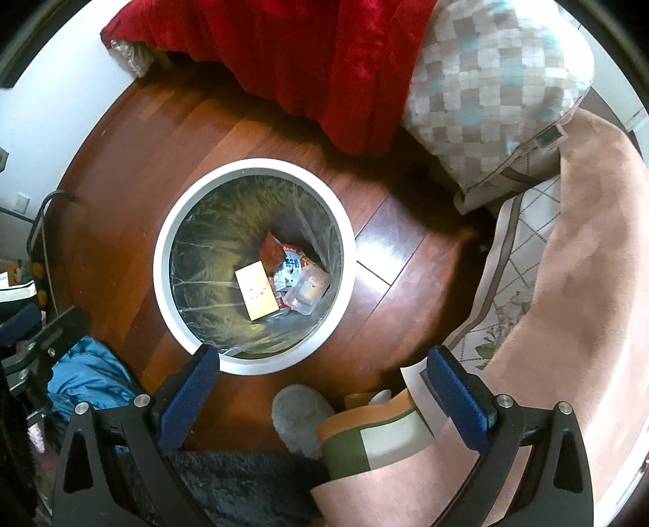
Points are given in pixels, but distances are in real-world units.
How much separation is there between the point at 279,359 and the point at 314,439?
0.837 ft

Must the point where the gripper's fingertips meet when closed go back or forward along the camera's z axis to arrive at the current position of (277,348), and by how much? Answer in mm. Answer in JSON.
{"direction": "forward", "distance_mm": 138}

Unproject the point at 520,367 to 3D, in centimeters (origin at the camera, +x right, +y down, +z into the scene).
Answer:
(16.2, 7.6, 14.8)

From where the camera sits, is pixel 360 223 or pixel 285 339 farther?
pixel 360 223

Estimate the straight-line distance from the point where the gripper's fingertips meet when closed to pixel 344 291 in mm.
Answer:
121

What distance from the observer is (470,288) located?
487mm

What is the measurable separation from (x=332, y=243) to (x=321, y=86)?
0.303 metres

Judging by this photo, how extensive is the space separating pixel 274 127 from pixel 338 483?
28.64 inches

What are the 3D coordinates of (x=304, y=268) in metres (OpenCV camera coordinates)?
(-0.036, -0.013, 0.475)

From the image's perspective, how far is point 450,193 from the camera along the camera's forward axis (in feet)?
1.693

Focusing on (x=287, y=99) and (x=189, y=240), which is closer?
(x=189, y=240)

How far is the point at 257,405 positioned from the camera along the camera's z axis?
492 millimetres

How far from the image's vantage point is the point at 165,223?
0.264 metres

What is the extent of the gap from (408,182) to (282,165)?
37.2cm

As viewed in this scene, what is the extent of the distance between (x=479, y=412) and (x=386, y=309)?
0.447 metres

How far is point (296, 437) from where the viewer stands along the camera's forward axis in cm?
40.0

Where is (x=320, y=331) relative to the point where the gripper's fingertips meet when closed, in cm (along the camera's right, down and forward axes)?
(-0.4, 1.9, 11.6)

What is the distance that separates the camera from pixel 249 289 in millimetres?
439

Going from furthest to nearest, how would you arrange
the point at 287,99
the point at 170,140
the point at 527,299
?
the point at 170,140 > the point at 287,99 > the point at 527,299

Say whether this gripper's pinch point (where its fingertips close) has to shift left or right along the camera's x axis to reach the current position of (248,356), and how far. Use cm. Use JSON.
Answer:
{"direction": "left", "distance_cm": 8.5}

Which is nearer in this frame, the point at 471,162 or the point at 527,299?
the point at 527,299

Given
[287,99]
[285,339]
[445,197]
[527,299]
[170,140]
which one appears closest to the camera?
[527,299]

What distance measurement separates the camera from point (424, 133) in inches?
12.77

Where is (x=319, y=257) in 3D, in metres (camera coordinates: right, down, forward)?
(-0.009, -0.035, 0.490)

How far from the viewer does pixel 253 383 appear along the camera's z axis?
0.500 meters

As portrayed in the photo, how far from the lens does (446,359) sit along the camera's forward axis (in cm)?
9.2

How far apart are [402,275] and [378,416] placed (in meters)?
0.302
